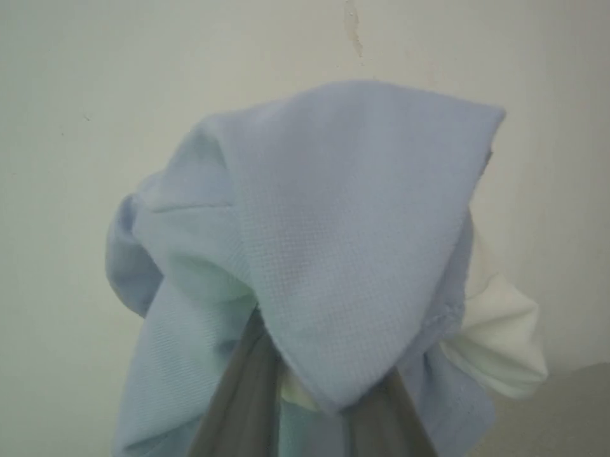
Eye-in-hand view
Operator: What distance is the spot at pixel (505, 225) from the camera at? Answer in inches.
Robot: Maybe 20.4 inches.
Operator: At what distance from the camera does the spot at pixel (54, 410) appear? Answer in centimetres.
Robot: I'd estimate 44.9 centimetres.
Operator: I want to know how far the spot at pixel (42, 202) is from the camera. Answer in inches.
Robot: About 15.2 inches.
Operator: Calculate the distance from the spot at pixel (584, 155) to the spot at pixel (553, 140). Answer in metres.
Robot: Just about 0.080 metres.
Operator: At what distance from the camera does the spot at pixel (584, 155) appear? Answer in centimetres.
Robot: About 51.9 centimetres.
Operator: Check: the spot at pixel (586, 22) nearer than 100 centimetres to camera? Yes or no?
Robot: yes
